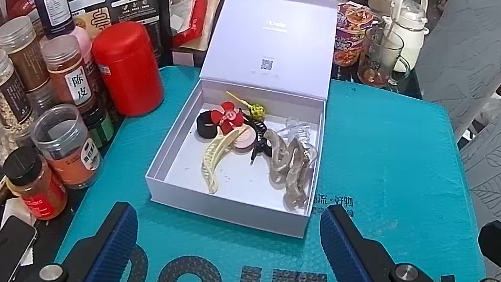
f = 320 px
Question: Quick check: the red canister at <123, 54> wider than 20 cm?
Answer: nope

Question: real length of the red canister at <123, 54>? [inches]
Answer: 6.6 in

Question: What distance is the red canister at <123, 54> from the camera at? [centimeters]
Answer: 49.1 cm

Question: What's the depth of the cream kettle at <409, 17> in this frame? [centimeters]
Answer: 57.8 cm

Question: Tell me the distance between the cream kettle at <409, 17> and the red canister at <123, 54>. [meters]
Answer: 0.572 m

